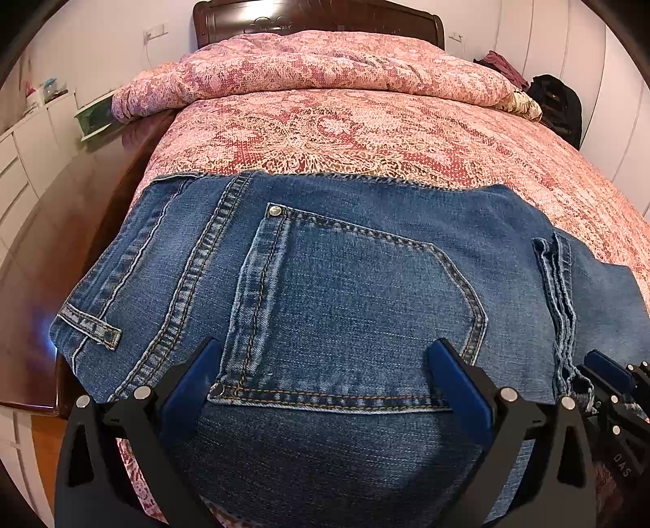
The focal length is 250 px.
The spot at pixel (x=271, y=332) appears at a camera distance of 4.4 in.
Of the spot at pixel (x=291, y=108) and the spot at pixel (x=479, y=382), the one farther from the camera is the spot at pixel (x=291, y=108).
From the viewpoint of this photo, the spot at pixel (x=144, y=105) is 16.8 in away.
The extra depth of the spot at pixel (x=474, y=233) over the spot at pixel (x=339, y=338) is 2.4 in.
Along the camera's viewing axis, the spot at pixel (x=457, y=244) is 6.6 in out.
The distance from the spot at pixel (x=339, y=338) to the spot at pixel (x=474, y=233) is 5.7 in.
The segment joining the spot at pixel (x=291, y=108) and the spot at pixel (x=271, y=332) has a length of 16.6 in.
